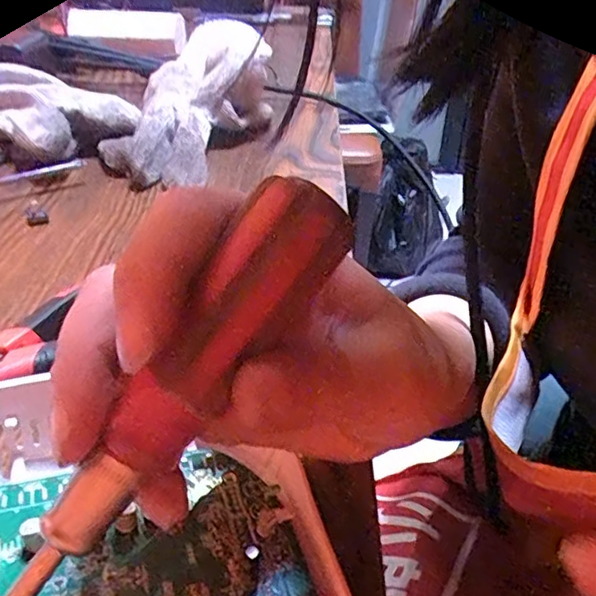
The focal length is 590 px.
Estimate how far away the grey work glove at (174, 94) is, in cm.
42.4
